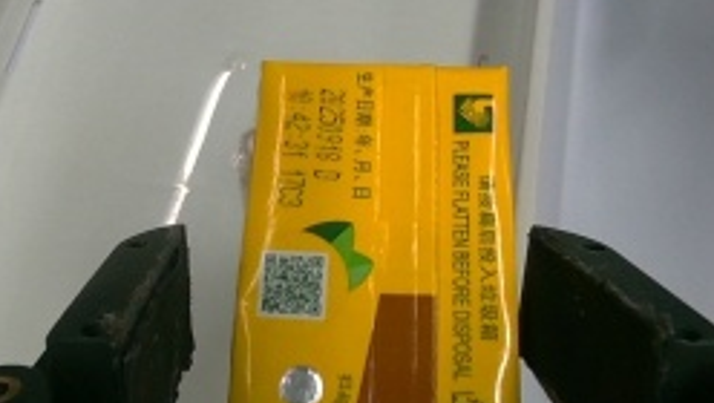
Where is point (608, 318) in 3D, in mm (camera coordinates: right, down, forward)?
(31, 15, 80)

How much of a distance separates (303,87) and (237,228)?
0.366 feet

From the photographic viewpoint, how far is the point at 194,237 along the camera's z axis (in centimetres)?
20.6

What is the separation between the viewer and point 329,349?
0.089 meters

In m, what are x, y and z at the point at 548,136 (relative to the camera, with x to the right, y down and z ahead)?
(0.064, -0.022, 0.220)

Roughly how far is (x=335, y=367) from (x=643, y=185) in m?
0.161

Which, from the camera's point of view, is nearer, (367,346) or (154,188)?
(367,346)

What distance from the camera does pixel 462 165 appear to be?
0.099 m

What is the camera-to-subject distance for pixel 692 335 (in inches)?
2.81

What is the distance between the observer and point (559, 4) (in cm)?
23.8

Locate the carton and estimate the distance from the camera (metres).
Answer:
(369, 289), 0.092 metres

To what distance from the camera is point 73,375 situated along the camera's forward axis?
0.065m

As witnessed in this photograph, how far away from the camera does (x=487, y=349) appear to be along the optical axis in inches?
3.51

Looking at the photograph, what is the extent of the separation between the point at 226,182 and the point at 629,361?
159 millimetres

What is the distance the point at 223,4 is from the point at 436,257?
17.9 centimetres

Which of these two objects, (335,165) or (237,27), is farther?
(237,27)

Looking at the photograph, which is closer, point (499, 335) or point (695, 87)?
point (499, 335)

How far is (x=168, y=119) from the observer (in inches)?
8.72
